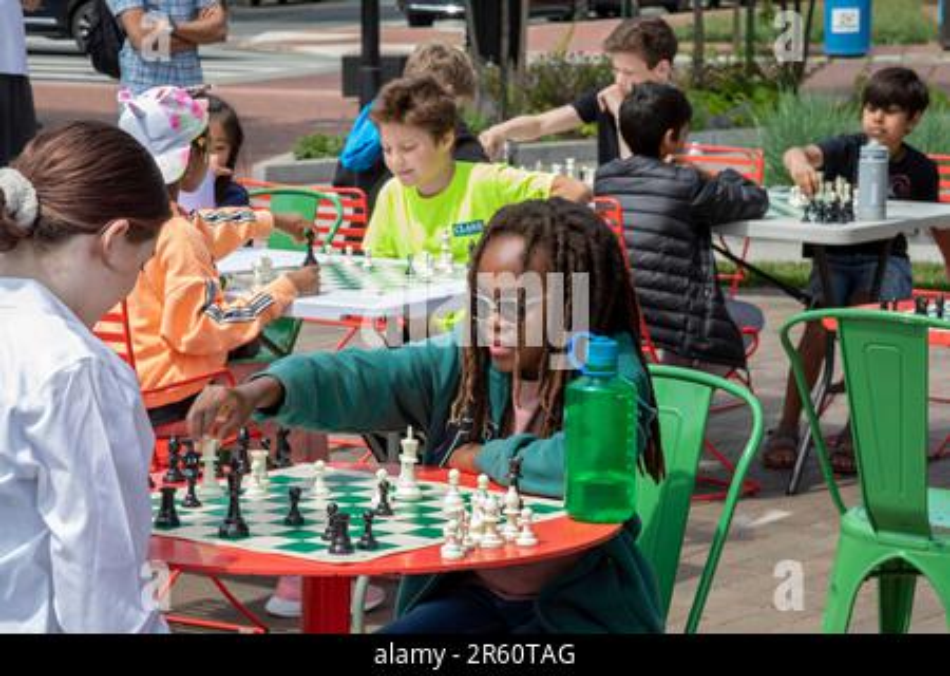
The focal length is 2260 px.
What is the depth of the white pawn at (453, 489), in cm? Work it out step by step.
Endpoints: (452, 468), (452, 513)
Real span: about 8.3 cm
Span in pixels = 513 - 468 = 45 px
Distance = focal length * real span / span in pixels = 2260 * 8.3 / 45 = 416.8 cm
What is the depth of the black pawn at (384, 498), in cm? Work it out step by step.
Endpoints: (384, 480), (384, 516)
Real span: about 6.7 cm
Span in pixels = 516 - 480 = 36 px
Distance = focal length * real span / span in pixels = 2260 * 6.7 / 36 = 420.6 cm
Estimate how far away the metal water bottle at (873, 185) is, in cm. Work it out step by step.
Endpoints: (875, 139), (869, 221)
Real span: about 31.0 cm
Span in pixels = sqrt((875 - 869)^2 + (221 - 139)^2) = 82 px
Distance = focal length * real span / span in pixels = 2260 * 31.0 / 82 = 854.4 cm
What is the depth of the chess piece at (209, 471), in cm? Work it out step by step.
Endpoints: (210, 438), (210, 498)
Real span: about 11.8 cm
Span in pixels = 498 - 438 = 60 px
Distance = focal length * real span / span in pixels = 2260 * 11.8 / 60 = 444.5 cm
